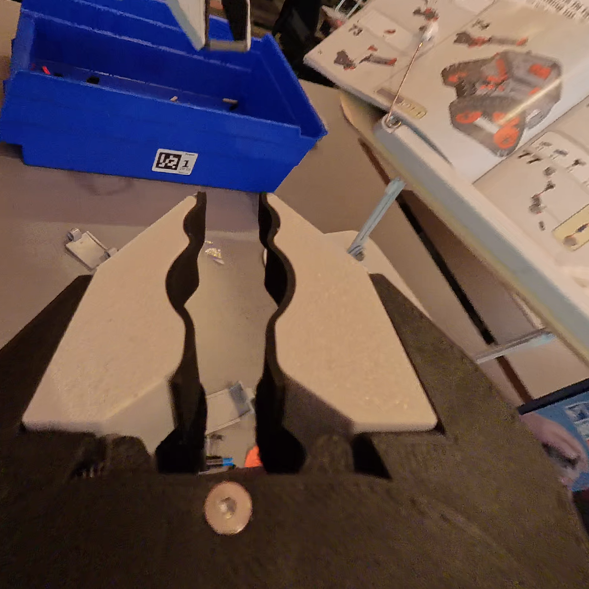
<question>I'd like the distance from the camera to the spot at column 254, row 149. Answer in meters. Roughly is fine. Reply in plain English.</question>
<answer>In camera coordinates, the spot at column 254, row 149 has a depth of 0.38 m.</answer>
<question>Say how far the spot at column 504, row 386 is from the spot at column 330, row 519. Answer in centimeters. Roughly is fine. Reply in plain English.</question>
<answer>A string stretched from the spot at column 504, row 386 to the spot at column 330, row 519 would measure 47 cm.</answer>
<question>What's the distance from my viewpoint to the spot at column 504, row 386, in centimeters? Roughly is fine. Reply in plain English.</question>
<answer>From where the picture was taken, the spot at column 504, row 386 is about 47 cm away.</answer>
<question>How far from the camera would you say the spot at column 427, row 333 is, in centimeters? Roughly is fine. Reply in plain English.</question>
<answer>The spot at column 427, row 333 sits 9 cm from the camera.</answer>
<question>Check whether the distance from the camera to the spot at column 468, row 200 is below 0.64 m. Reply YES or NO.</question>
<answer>YES</answer>
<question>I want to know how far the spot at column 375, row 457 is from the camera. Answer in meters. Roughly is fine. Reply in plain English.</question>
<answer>The spot at column 375, row 457 appears at a camera distance of 0.07 m.</answer>
